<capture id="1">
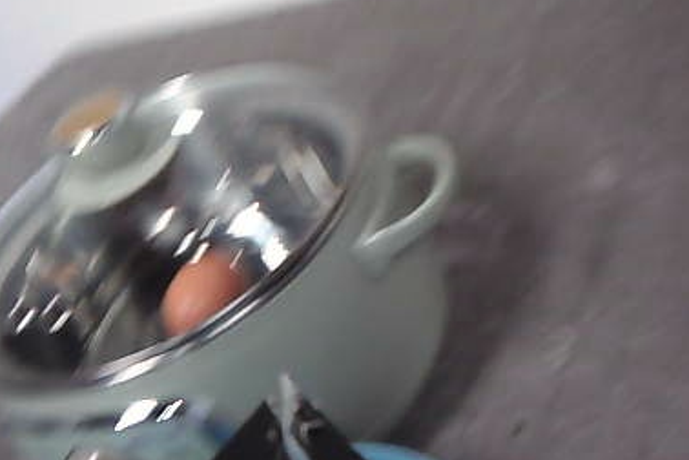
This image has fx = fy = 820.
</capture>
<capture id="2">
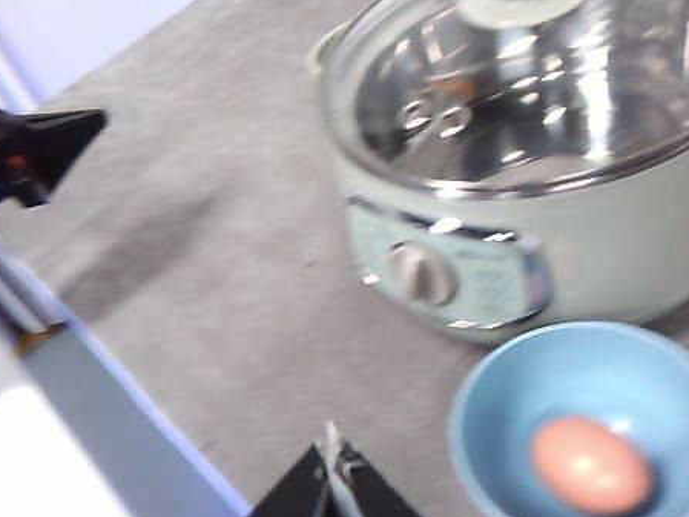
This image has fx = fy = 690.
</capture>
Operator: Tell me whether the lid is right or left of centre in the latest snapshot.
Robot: right
